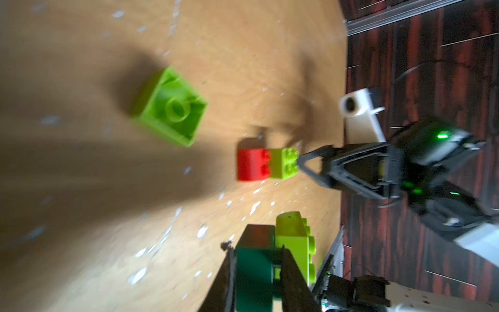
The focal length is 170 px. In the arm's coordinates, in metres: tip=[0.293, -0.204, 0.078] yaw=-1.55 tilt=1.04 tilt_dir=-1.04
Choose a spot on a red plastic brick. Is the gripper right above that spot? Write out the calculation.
Red plastic brick: at (253, 169)
Where the gripper would land: (179, 226)
Error right in the picture ≈ 0.071 m
Error up in the picture ≈ 0.037 m
Picture right, in the arm's axes = (cos(yaw), sin(yaw)) = (cos(-1.55), sin(-1.55)) = (0.021, -1.000)
Picture up, in the arm's axes = (-sin(yaw), cos(yaw)) = (1.000, 0.021)
Move = error right · picture right + error up · picture up = 0.071 · (0.021, -1.000) + 0.037 · (1.000, 0.021) = (0.038, -0.070) m
New position = tip + move = (0.293, -0.204) + (0.038, -0.070) = (0.331, -0.274) m
Distance to move = √(0.038² + (-0.070)²) = 0.080 m
Lined up (within 0.02 m)? 0.080 ≥ 0.02, so no
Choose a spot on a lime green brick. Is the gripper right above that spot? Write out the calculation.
Lime green brick: at (283, 165)
Where the gripper would land: (179, 226)
Error right in the picture ≈ 0.095 m
Error up in the picture ≈ 0.040 m
Picture right, in the arm's axes = (cos(yaw), sin(yaw)) = (cos(-1.55), sin(-1.55)) = (0.021, -1.000)
Picture up, in the arm's axes = (-sin(yaw), cos(yaw)) = (1.000, 0.021)
Move = error right · picture right + error up · picture up = 0.095 · (0.021, -1.000) + 0.040 · (1.000, 0.021) = (0.042, -0.094) m
New position = tip + move = (0.293, -0.204) + (0.042, -0.094) = (0.335, -0.298) m
Distance to move = √(0.042² + (-0.094)²) = 0.103 m
Lined up (within 0.02 m)? 0.103 ≥ 0.02, so no
